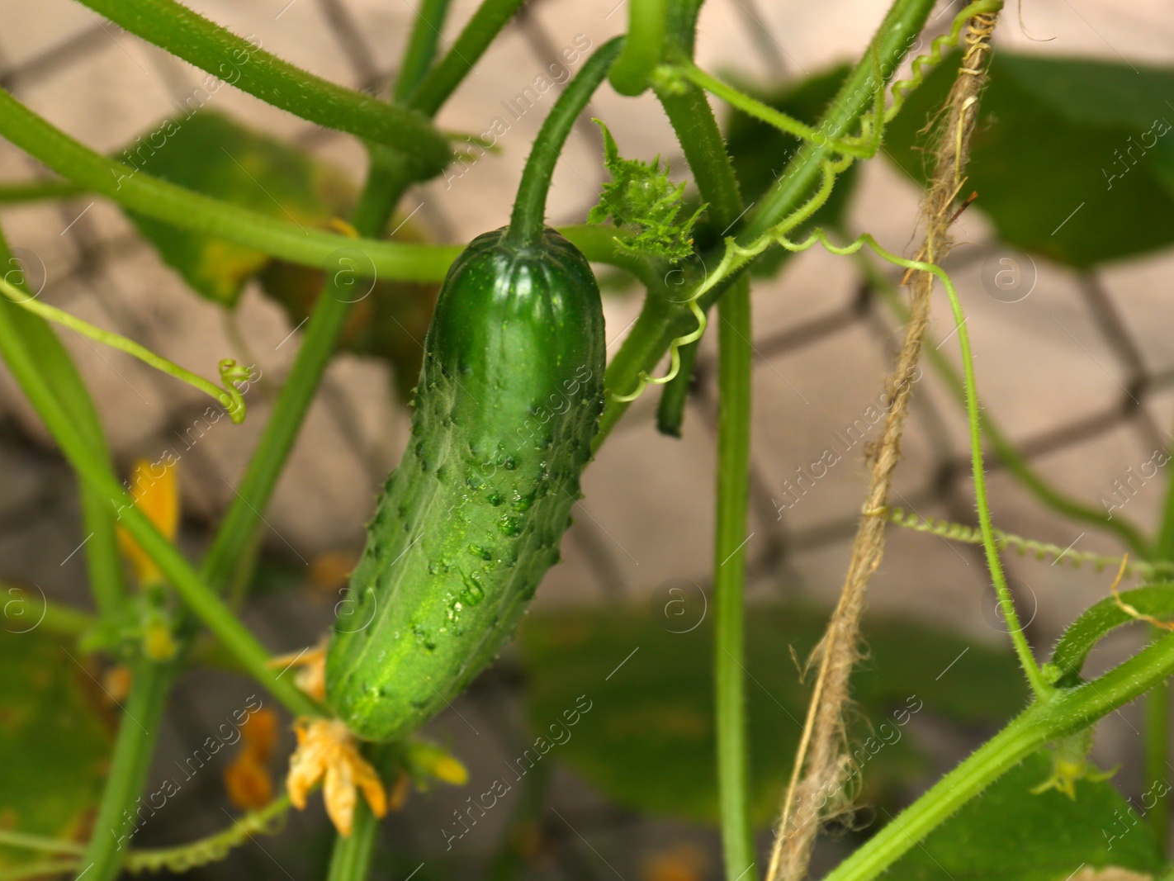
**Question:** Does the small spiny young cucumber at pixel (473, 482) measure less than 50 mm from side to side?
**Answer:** yes

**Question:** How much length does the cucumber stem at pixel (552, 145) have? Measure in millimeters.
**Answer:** 37 mm

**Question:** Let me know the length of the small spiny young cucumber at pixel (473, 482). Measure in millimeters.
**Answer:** 91 mm

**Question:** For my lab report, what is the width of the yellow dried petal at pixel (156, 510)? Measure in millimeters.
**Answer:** 10 mm

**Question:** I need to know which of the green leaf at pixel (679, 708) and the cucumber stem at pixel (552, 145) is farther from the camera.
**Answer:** the green leaf

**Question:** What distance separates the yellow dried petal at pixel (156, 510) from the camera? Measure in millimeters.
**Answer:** 365 mm

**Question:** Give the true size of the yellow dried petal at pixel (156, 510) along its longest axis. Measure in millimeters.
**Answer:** 27 mm

